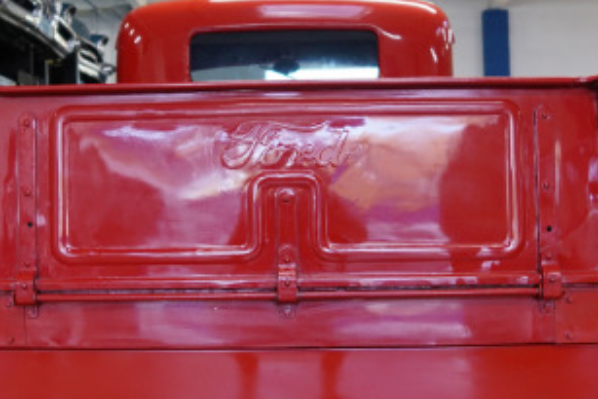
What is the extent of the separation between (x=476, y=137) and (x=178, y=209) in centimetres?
78

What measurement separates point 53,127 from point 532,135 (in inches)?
48.0

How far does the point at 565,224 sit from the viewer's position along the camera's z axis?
173 cm

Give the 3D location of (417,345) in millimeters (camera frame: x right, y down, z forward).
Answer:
(295, 365, 1685)

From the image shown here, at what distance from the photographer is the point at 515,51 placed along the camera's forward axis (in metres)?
14.5

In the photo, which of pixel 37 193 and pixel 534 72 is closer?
pixel 37 193

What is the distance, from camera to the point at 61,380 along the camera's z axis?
169 centimetres

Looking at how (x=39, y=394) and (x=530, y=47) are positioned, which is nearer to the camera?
(x=39, y=394)

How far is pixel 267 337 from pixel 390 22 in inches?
76.1

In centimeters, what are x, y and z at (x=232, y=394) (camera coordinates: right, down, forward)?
(-17, 49, 168)

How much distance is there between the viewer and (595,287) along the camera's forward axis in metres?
1.71

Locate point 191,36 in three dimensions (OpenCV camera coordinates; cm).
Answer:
(-49, -74, 316)

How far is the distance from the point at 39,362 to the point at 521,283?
48.3 inches

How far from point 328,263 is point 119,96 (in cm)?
68

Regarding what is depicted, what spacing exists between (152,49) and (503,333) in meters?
2.15

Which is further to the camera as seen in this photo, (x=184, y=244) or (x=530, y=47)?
(x=530, y=47)

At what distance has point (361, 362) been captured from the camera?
168 cm

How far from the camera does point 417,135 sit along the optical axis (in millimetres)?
1748

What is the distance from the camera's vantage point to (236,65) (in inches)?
125

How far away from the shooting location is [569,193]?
1743 mm

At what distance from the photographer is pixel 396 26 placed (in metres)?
3.16
